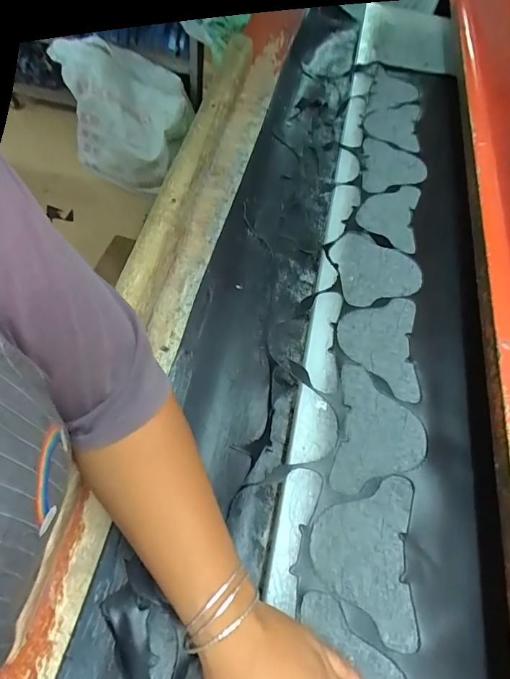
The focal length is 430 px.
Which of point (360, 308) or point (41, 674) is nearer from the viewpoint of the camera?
point (41, 674)

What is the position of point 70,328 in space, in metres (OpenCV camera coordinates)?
(-0.117, -0.007, 0.271)

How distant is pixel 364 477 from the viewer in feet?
1.383

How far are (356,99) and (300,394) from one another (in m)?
0.518

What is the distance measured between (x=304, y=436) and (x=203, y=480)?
13.3 cm

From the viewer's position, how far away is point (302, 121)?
2.384ft

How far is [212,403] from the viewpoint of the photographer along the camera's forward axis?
1.522 ft

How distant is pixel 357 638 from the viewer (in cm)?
35.3

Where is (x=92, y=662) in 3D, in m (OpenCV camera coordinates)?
(-0.128, 0.255, 0.338)

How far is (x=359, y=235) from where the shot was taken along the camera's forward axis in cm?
57.6

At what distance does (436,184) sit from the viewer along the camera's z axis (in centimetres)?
56.9

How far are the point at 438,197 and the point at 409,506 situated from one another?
409 millimetres

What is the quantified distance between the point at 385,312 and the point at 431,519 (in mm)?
237

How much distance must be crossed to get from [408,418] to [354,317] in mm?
133

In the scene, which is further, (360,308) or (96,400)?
(360,308)

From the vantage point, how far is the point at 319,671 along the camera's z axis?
0.999 feet

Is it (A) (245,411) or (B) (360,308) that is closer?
(A) (245,411)

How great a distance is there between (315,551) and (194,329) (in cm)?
26.6

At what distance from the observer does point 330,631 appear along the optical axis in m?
0.353

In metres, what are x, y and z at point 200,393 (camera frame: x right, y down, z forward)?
(-0.059, 0.059, 0.466)

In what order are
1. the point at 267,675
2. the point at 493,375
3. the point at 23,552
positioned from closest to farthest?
the point at 23,552
the point at 267,675
the point at 493,375

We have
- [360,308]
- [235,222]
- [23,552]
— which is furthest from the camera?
[235,222]

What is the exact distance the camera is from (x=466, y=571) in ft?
1.214
